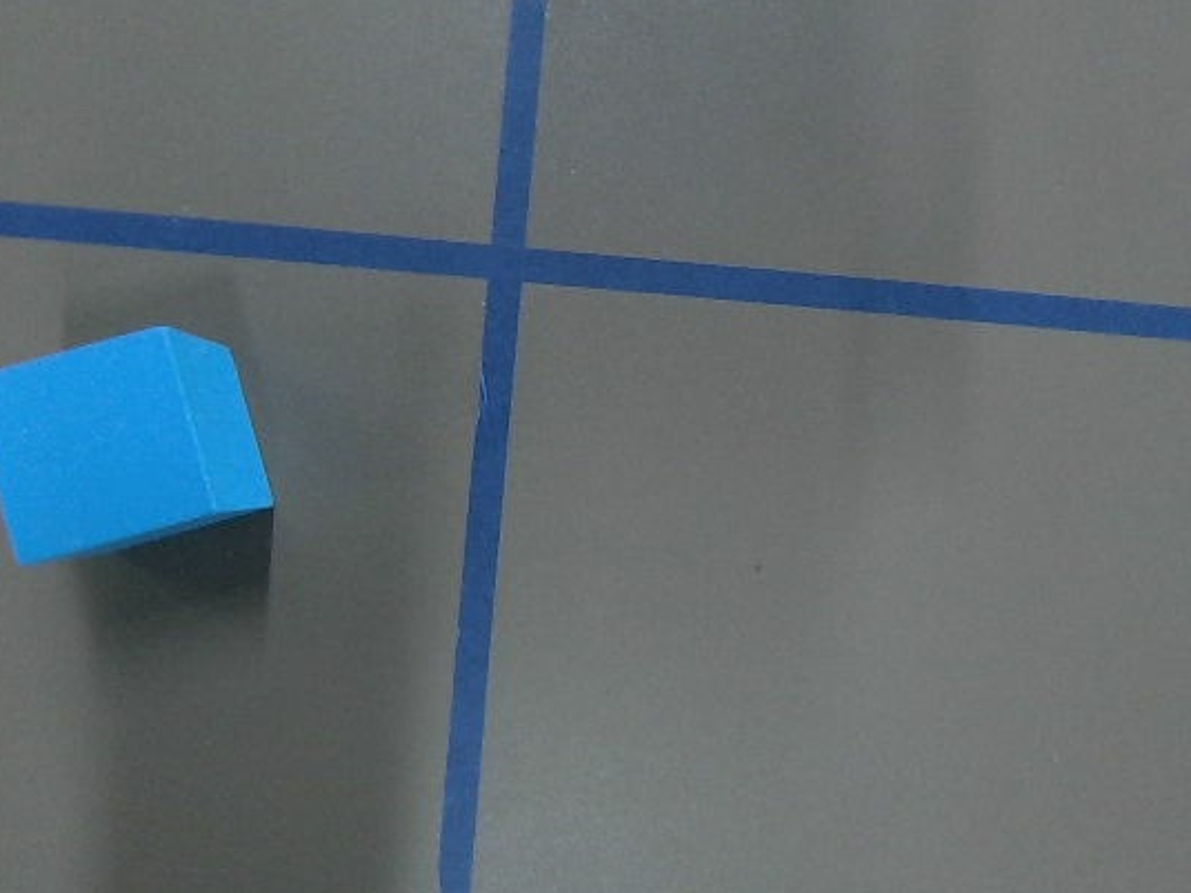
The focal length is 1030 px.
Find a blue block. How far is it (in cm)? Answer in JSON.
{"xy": [118, 443], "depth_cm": 25.2}
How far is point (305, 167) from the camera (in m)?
0.301
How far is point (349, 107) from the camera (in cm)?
30.2
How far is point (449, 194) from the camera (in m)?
0.304
